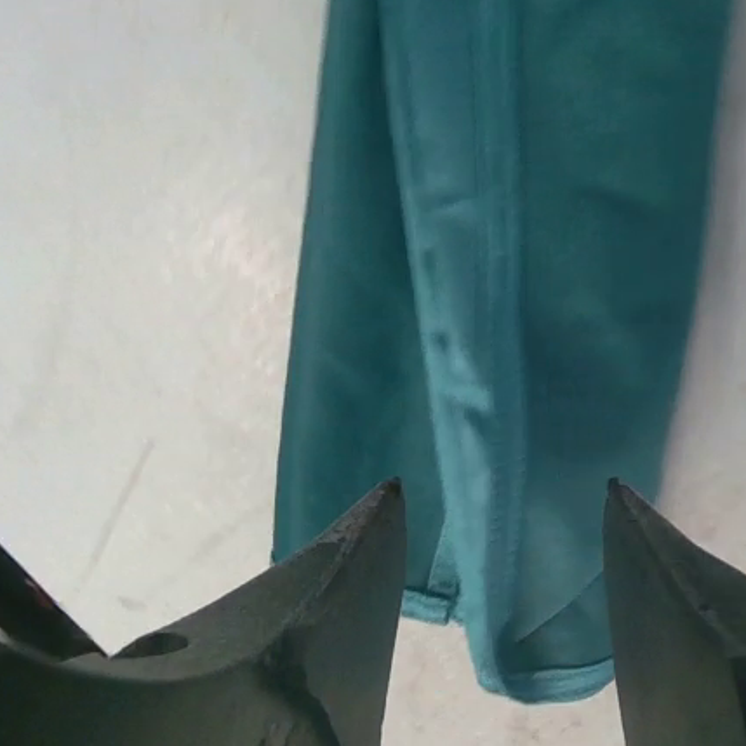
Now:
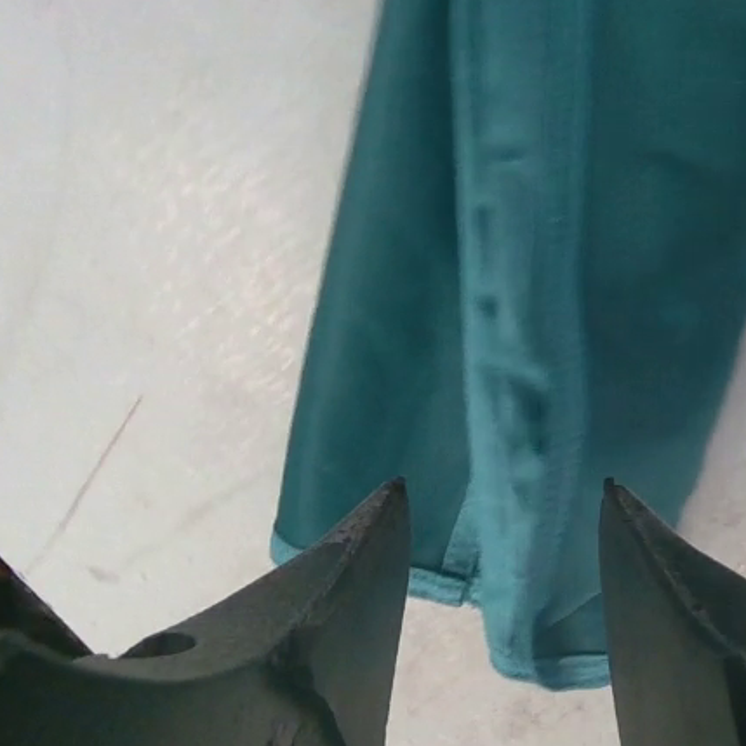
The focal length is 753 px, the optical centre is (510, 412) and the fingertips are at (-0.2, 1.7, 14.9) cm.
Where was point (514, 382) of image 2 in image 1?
[469, 410]
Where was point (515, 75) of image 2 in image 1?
[446, 126]
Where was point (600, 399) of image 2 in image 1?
[546, 423]
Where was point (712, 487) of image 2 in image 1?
[681, 502]
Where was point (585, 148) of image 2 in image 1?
[523, 187]
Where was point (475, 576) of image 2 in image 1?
[458, 595]
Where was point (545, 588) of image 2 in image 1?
[506, 605]
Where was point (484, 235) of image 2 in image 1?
[432, 276]
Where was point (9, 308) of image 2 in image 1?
[35, 365]
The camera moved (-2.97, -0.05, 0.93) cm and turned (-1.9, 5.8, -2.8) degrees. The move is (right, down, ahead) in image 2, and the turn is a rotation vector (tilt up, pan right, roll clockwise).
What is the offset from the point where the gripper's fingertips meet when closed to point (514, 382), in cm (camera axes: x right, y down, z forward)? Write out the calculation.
Match in image 1: (469, 410)
Lens distortion: small
Corrected for the turn = (469, 410) rotated by (1.9, -5.8, 2.8) degrees = (393, 381)
Shift in x = 393 - 514 = -121 px
Pixels from centre = 393 - 510 = -117 px
Depth = (focal length × move right - pixels from centre × move ahead) / shift = (753 × (-2.97) - (-117) × 0.93) / (-121) = (-2236.41 - (-108.81)) / (-121) = -2127.6 / (-121) = 17.6 cm
Right of the camera = (x - centre x) × depth / focal length = (514 - 510) × 17.6 / 753 = 0.1 cm
Down from the camera = (y - centre y) × depth / focal length = (382 - 412) × 17.6 / 753 = -0.7 cm
Offset = (right, down, depth) - fingertips = (0.1, -0.7, 17.6) - (-0.2, 1.7, 14.9) = (0.3, -2.4, 2.7) cm
If I closed now, would that point be between the fingertips? no
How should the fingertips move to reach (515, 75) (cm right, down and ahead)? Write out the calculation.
Match in image 1: (446, 126)
Lens distortion: small
Corrected for the turn = (446, 126) rotated by (1.9, -5.8, 2.8) degrees = (382, 88)
Shift in x = 382 - 515 = -133 px
Pixels from centre = 382 - 510 = -128 px
Depth = (focal length × move right - pixels from centre × move ahead) / shift = (753 × (-2.97) - (-128) × 0.93) / (-133) = (-2236.41 - (-119.04)) / (-133) = -2117.37 / (-133) = 15.9 cm
Right of the camera = (x - centre x) × depth / focal length = (515 - 510) × 15.9 / 753 = 0.1 cm
Down from the camera = (y - centre y) × depth / focal length = (75 - 412) × 15.9 / 753 = -7.1 cm
Offset = (right, down, depth) - fingertips = (0.1, -7.1, 15.9) - (-0.2, 1.7, 14.9) = (0.3, -8.8, 1.0) cm
If I closed now, would that point be between the fingertips? no
